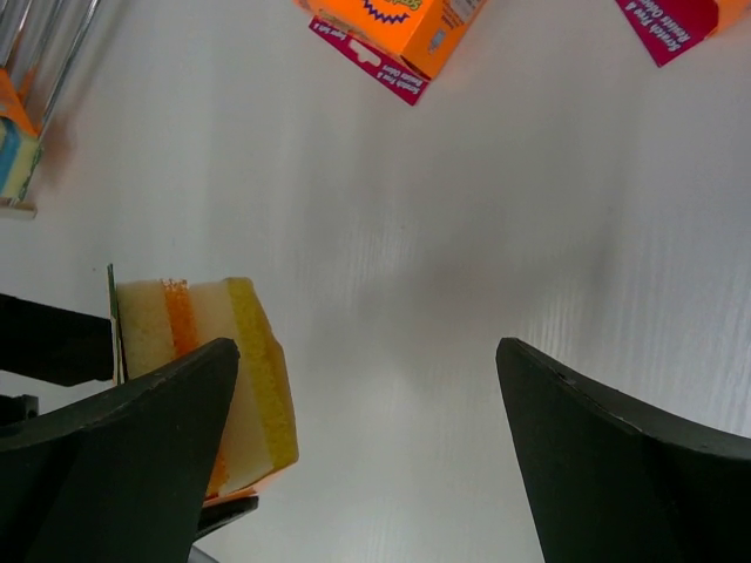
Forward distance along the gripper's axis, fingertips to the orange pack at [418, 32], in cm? 15.7
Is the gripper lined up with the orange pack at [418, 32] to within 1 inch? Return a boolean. False
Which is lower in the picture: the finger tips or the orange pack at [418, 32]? The finger tips
